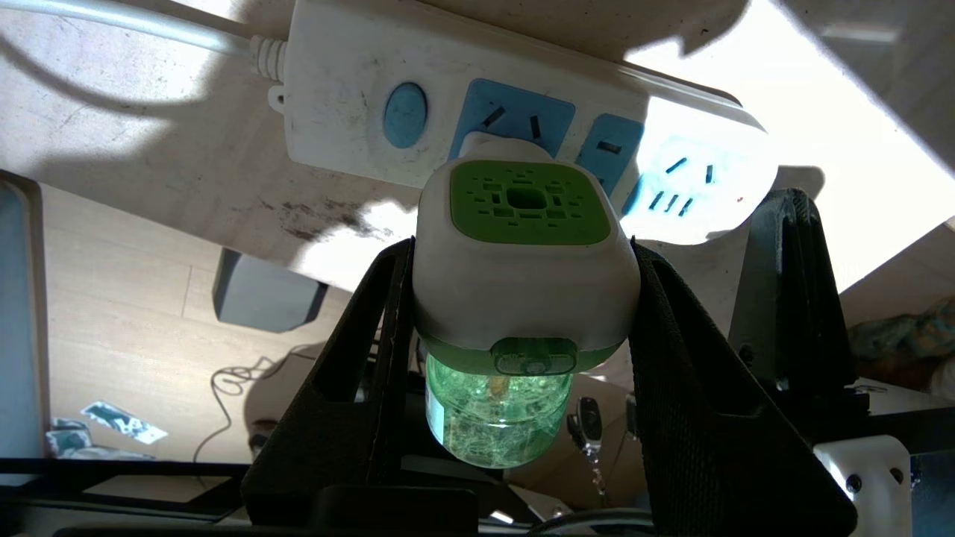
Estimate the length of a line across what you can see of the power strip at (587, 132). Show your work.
True size ~ 18.8 cm
Opposite edges: (284, 66), (775, 174)
Size in the image = sqrt((775 - 284)**2 + (174 - 66)**2) = 503 px
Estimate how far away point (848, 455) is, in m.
0.151
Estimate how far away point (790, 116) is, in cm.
19.7
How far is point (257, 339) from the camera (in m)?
1.390
